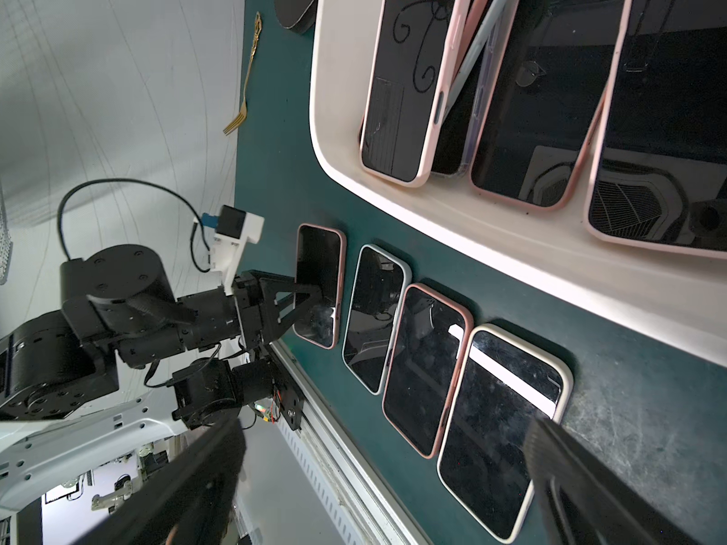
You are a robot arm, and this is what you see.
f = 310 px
- Which is closer to where the photo was taken from, pixel <703, 348> or pixel <465, 201>? Return JSON.
- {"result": "pixel <703, 348>"}
- At what distance from the camera does pixel <596, 219> appear? Give it in cm. Return JSON.
- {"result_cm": 17.3}
- Would you say pixel <555, 90> or pixel <477, 149> is farther from the camera? Return JSON.
- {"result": "pixel <477, 149>"}
- How far away from the viewer does pixel <423, 182> sit? Give it in cm. Return JSON.
- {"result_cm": 22.6}
- What's the 3D distance pixel <423, 182> to pixel <465, 201>? Give it in cm. Return JSON.
- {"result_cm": 3.5}
- Pixel <477, 149> and pixel <596, 219>: distance? Give it in cm. Return JSON.
- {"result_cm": 9.5}
- Where along the depth axis is pixel <548, 169>, counting from the camera? Give it in cm. Return JSON.
- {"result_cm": 19.7}
